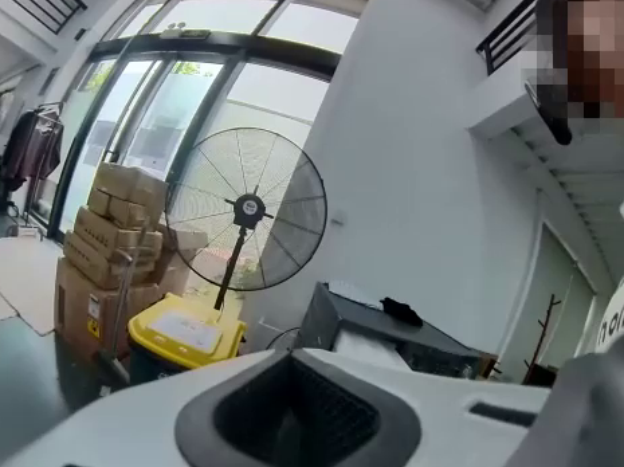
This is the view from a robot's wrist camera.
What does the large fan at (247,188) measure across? roughly 658 millimetres
